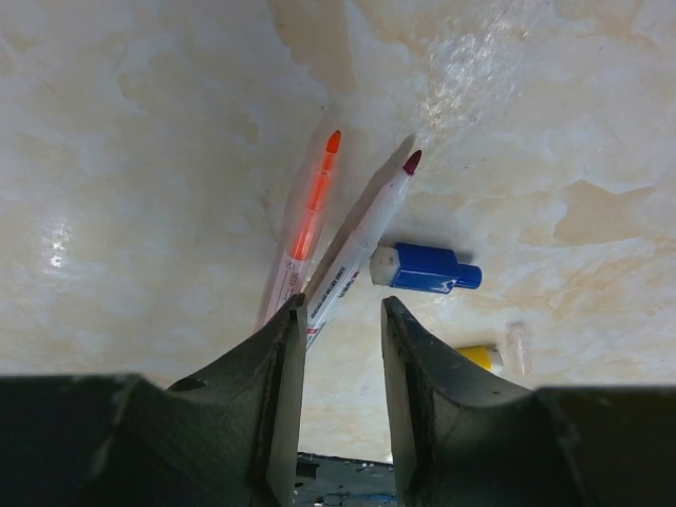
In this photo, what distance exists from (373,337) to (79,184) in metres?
0.130

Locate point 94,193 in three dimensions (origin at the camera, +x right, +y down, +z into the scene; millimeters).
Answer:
(-77, -19, 126)

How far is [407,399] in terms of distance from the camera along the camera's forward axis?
76 mm

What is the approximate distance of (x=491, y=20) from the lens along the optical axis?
97mm

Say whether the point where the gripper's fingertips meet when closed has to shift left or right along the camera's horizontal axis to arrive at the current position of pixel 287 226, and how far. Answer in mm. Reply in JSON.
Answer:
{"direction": "left", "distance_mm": 20}

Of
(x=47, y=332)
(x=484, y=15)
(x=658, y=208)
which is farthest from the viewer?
(x=47, y=332)

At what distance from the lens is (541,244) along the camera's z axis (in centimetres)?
15.2

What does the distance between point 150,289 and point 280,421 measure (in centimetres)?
10.4

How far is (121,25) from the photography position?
0.307 ft

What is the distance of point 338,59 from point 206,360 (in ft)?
0.502

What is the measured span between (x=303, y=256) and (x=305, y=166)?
0.110 feet

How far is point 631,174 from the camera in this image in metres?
0.131

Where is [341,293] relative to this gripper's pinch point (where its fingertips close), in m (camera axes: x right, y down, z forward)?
(-0.002, -0.005, 0.002)

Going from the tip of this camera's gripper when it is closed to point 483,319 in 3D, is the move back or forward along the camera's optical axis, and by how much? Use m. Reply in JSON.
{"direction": "forward", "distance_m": 0.035}

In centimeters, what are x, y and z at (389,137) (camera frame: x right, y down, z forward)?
(1.3, -3.3, 11.8)

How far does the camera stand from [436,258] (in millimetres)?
146

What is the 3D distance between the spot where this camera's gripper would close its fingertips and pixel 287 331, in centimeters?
4.5

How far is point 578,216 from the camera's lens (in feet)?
0.468

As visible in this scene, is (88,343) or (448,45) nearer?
(448,45)

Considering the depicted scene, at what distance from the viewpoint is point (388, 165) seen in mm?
124

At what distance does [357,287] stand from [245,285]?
44 mm

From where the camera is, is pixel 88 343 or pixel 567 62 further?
pixel 88 343

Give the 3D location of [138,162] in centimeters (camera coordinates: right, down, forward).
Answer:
(-5.9, -2.7, 11.9)

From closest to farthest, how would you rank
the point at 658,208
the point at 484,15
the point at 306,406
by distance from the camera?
the point at 484,15, the point at 658,208, the point at 306,406

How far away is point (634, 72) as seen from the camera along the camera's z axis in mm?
107

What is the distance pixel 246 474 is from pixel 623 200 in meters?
0.143
